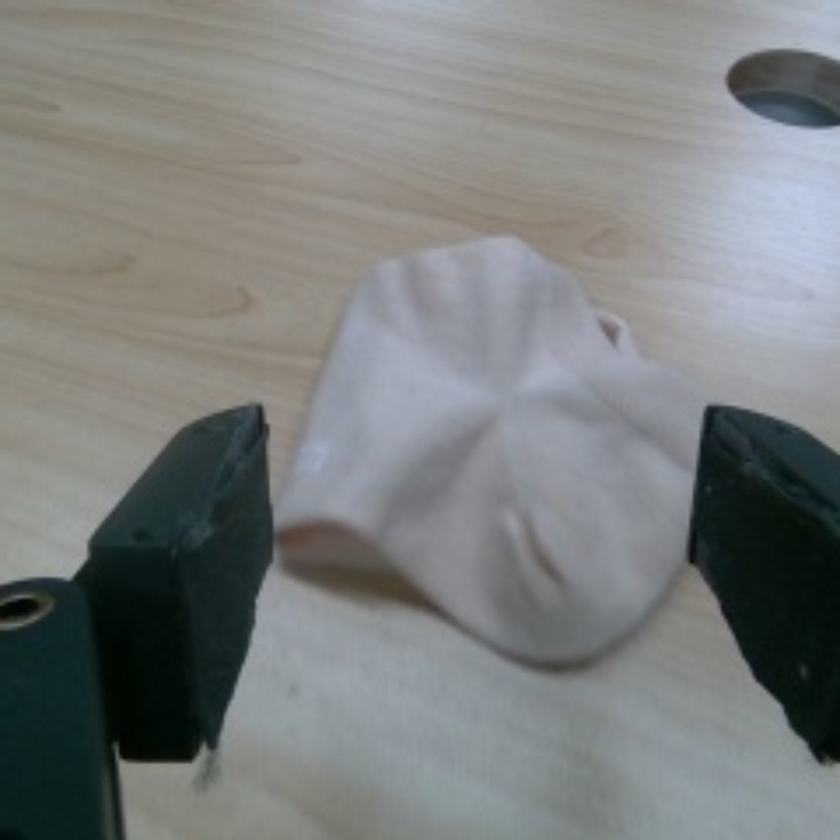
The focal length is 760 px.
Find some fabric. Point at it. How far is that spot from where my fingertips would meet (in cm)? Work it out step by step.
Where the fingertips would meet: pixel (482, 463), depth: about 11.2 cm
Fabric: pixel (491, 470), depth: about 16.1 cm
Ahead = object depth - fingertip depth = 16.1 - 11.2 = 4.9 cm
Right of the fingertips: about 0.6 cm
Down from the fingertips: about 0.4 cm
Straight-line distance = sqrt(ahead^2 + right^2 + down^2) = sqrt(4.9^2 + 0.6^2 + 0.4^2) = 5.0 cm
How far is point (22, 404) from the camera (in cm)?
19.7
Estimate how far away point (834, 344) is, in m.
0.200
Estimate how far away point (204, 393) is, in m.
0.197
